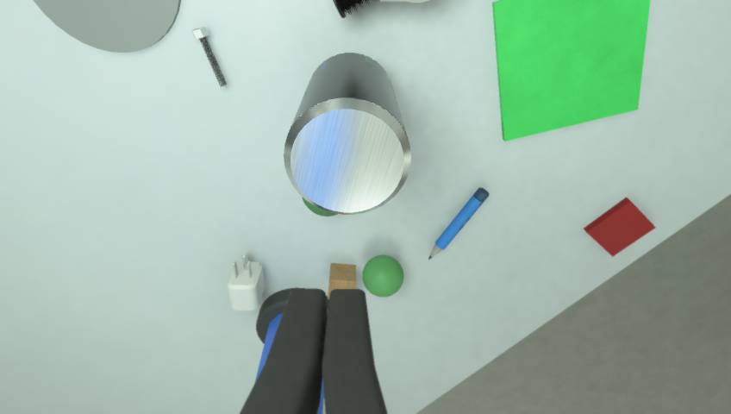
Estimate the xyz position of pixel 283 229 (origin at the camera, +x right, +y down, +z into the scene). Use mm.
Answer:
(-78, 22, 369)

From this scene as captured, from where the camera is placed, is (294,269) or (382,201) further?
(294,269)

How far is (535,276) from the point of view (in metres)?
0.405

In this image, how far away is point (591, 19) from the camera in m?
0.273

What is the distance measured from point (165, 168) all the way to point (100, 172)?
57 mm

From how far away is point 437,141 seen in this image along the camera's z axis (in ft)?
1.066

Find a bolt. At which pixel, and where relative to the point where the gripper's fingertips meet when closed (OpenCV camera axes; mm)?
(213, 62), offset (-100, -132, 181)

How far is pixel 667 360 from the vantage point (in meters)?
1.521

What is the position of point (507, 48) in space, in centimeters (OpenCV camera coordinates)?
(10.2, -11.4, 28.2)

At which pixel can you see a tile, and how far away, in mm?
[567, 61], 288 mm

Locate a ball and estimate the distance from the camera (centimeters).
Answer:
[383,276], 35.5 centimeters

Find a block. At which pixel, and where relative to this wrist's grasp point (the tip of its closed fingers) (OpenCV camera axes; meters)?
(341,277), offset (-0.013, 0.040, 0.272)

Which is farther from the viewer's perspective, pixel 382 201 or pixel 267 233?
pixel 267 233

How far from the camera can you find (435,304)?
42.4 centimetres

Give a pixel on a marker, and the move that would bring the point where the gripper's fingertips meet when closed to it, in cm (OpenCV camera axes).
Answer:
(459, 221), offset (9.5, -1.4, 25.3)

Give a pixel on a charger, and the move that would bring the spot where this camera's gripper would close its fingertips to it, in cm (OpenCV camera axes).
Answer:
[246,285], offset (-9.9, 4.4, 25.5)

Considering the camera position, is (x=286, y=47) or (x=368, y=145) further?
(x=286, y=47)

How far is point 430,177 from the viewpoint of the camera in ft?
1.123

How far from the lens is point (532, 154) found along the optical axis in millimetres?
333

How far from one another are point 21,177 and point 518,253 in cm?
45.5

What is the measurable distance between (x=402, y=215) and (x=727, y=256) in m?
1.439

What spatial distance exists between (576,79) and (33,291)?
54.5 cm

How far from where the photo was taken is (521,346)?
1463 mm
